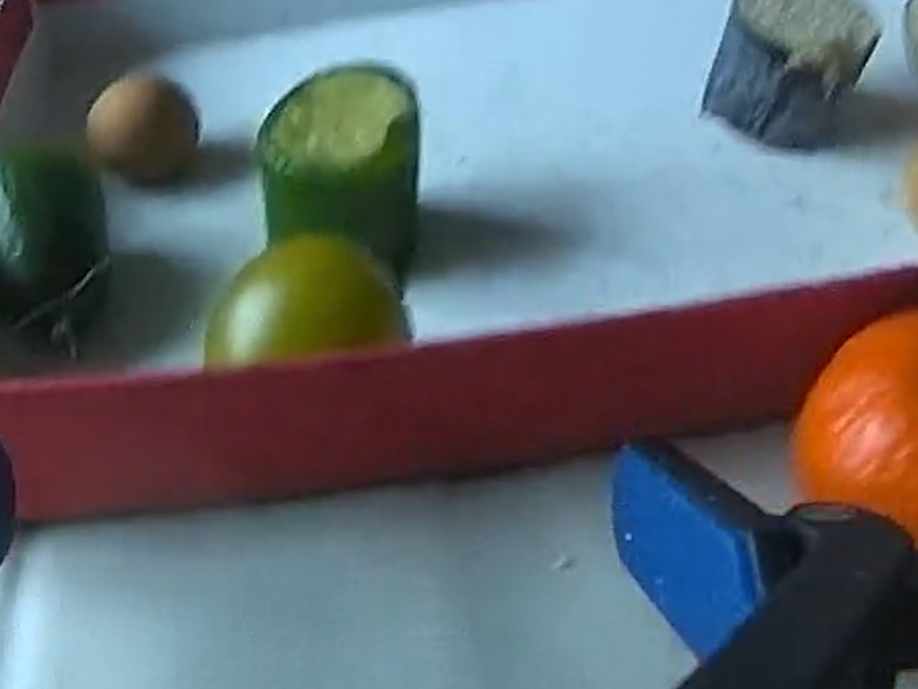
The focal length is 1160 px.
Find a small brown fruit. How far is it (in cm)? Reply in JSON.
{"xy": [143, 127], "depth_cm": 26.6}
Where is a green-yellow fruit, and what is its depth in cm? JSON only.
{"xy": [305, 298], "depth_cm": 18.2}
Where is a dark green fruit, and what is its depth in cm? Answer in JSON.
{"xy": [34, 225], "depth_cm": 22.2}
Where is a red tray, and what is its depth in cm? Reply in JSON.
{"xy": [287, 414], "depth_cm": 17.3}
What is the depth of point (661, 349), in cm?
16.9
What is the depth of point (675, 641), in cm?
15.3
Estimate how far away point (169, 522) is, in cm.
18.8
